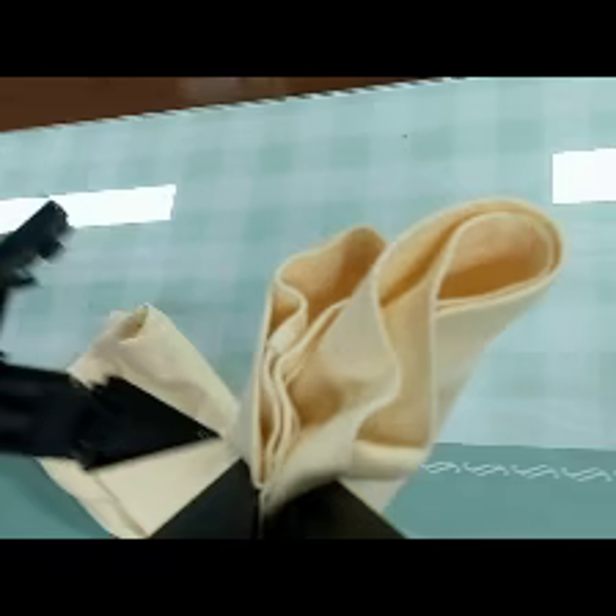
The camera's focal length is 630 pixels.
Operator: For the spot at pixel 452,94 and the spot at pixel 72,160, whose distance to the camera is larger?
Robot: The spot at pixel 72,160
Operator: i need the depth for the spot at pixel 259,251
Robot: ~61.8 cm
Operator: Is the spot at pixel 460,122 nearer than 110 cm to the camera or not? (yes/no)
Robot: Yes
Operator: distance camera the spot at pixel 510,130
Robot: ~59.7 cm
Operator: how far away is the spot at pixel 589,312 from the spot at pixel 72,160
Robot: ~57.6 cm
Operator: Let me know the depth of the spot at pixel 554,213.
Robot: ~54.5 cm
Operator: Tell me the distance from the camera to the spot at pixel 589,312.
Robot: ~49.5 cm
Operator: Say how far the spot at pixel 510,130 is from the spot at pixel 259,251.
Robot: ~26.2 cm
